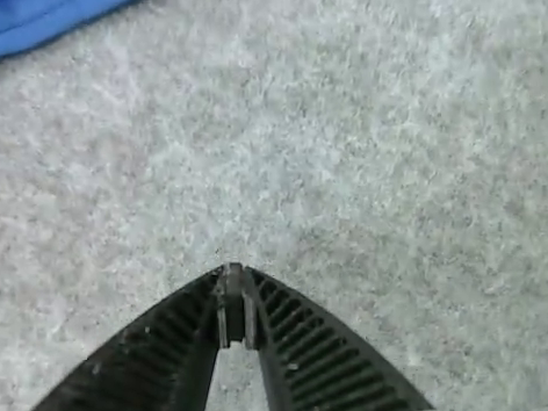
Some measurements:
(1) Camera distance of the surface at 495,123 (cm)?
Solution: 15.5
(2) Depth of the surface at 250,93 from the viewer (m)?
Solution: 0.150
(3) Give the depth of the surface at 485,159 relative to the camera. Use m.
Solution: 0.155
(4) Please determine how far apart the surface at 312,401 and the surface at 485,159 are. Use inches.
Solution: 3.9
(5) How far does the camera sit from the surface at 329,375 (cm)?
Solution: 9.3
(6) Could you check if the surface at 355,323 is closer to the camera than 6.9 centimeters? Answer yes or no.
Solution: No.
